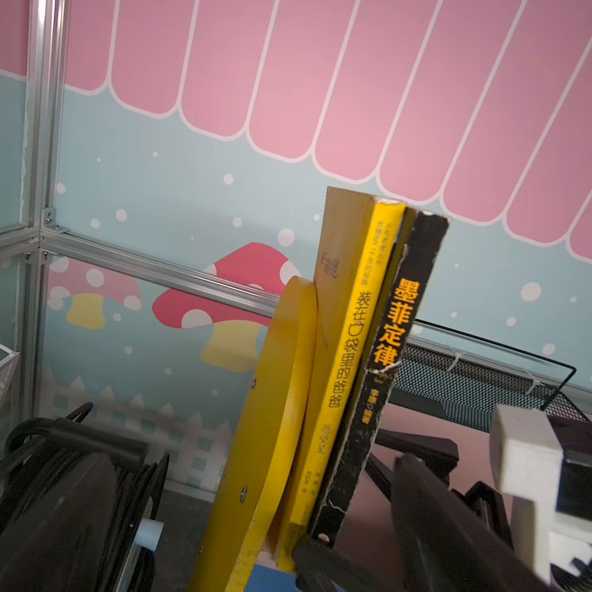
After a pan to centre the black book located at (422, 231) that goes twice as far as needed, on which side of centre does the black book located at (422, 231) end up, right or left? left
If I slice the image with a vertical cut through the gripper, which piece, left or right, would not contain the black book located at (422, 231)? left
